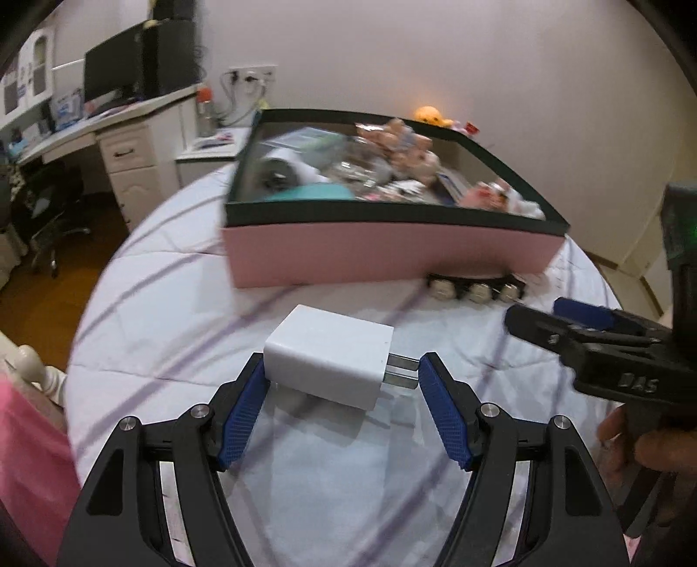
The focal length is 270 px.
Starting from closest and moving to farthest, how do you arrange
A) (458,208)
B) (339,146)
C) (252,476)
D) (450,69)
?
(252,476), (458,208), (339,146), (450,69)

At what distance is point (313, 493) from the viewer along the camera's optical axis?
8.9 cm

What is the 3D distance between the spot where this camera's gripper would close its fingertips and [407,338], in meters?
0.043

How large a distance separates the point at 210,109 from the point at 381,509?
4.858 feet

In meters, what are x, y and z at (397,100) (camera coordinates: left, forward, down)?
(-0.277, 1.082, -0.920)

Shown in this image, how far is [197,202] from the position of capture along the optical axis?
0.216 metres

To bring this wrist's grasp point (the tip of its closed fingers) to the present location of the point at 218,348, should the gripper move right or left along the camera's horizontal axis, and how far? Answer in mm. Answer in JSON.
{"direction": "left", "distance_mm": 65}

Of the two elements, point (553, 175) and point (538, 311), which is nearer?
point (538, 311)

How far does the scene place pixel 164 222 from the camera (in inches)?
7.58

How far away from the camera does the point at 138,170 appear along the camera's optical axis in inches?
30.73

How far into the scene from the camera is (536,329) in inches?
4.53

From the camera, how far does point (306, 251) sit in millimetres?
150

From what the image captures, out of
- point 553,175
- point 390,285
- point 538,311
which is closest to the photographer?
point 538,311

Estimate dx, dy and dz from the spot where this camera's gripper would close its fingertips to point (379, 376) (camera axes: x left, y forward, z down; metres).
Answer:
(-0.015, -0.033, -0.001)

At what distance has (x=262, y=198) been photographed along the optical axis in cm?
16.8

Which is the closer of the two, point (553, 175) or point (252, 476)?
point (252, 476)

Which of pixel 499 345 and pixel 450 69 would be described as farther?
pixel 450 69

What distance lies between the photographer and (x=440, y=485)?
0.094m

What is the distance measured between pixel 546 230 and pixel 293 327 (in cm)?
21.0

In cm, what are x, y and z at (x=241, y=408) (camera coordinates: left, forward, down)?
(3.3, 7.8, 4.0)

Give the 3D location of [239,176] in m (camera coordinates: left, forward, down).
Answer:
(0.069, 0.161, -0.074)

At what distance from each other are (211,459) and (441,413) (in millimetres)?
77

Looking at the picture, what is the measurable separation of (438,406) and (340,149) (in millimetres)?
264

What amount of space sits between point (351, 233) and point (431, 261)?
0.063 m

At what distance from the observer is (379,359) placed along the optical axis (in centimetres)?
10.4

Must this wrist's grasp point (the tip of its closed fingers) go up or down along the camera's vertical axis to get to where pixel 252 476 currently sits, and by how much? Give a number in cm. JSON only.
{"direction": "down", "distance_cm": 4.6}

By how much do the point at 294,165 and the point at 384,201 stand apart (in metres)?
0.075
